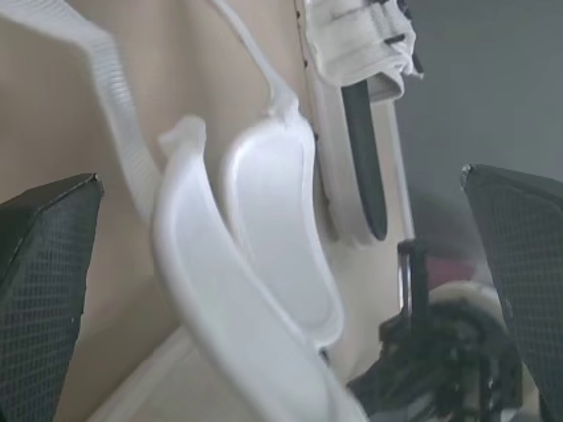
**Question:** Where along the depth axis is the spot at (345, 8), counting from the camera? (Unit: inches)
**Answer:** 13.4 in

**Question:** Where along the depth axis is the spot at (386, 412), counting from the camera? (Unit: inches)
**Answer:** 8.6 in

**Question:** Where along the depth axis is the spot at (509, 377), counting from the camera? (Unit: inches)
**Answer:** 9.6 in

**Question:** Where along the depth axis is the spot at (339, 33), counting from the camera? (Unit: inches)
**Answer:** 13.5 in

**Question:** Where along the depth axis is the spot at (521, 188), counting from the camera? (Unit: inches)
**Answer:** 3.4 in

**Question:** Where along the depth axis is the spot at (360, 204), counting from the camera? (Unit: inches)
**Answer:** 14.3 in

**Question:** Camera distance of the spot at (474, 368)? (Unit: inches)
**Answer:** 9.7 in

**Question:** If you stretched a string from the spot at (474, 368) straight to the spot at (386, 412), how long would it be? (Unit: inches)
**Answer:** 2.1 in

